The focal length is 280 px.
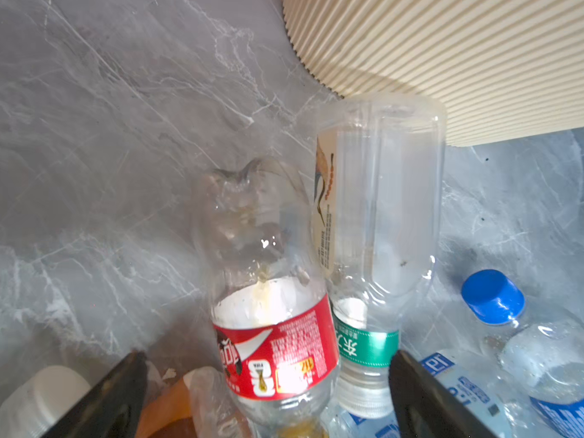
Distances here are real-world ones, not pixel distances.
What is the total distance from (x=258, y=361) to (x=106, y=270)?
10.0 centimetres

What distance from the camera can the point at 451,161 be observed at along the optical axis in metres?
0.23

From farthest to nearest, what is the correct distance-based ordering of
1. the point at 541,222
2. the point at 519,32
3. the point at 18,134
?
the point at 541,222, the point at 18,134, the point at 519,32

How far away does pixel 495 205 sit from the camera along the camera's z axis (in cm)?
24.3

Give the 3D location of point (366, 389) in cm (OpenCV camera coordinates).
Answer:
(4.1, 8.8, 16.7)

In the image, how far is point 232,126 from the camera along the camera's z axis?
0.579 feet

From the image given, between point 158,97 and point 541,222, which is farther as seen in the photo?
point 541,222

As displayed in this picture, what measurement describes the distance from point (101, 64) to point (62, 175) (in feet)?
0.21

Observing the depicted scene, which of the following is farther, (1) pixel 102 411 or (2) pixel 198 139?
(2) pixel 198 139

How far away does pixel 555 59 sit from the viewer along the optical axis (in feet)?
0.38

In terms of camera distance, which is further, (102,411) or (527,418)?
(527,418)

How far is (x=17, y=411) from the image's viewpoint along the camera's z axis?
4.46 inches

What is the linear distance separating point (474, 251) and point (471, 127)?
9.7 cm

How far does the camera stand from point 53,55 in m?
0.14

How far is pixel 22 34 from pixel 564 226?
0.41 meters

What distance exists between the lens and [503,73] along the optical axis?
0.13 metres

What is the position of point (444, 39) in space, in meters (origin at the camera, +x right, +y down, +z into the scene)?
(0.064, -0.071, 0.123)

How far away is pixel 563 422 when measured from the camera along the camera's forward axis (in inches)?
8.20

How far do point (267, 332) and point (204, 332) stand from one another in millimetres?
67

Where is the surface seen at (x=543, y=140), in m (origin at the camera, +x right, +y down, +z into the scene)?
(0.213, -0.063, 0.259)

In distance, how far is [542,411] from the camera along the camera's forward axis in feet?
0.71

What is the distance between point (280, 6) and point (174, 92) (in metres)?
0.09

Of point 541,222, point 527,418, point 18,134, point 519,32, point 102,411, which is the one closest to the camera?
point 102,411
